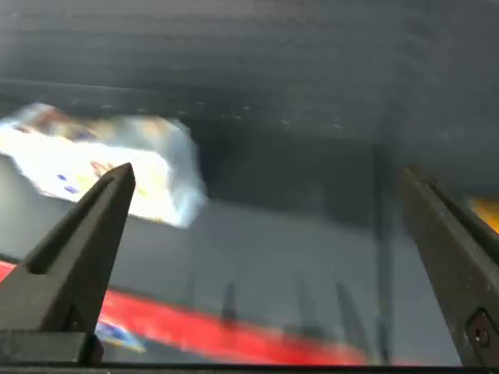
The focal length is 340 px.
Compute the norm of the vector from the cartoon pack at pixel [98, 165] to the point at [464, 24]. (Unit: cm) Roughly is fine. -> 40 cm
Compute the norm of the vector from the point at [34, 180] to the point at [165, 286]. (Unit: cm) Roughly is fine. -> 23 cm
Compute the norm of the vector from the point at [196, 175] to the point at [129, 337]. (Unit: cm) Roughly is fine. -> 18 cm
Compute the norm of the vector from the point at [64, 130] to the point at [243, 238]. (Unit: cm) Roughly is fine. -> 23 cm
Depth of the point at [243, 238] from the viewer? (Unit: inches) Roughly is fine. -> 14 in
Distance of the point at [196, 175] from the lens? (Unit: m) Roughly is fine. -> 0.40 m
